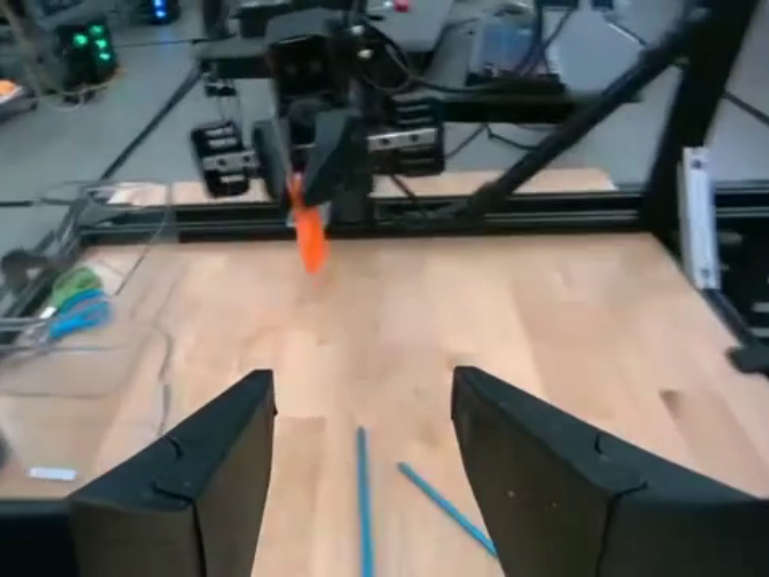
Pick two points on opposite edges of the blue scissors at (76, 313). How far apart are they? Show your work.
Physical size ≈ 6.4 cm
Endpoints: (51, 322), (108, 302)
Size in the image = √((108 − 51)² + (322 − 302)²) = 60 px
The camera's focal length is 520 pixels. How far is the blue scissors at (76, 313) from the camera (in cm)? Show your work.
Distance from the camera = focal length × physical size / size in the image = 520 × 6.4 / 60 = 55.5 cm
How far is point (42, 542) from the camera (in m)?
0.036
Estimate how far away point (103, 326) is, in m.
0.572
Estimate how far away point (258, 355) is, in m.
0.519
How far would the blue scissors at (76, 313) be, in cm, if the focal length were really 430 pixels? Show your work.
Distance from the camera = focal length × physical size / size in the image = 430 × 6.4 / 60 = 45.9 cm
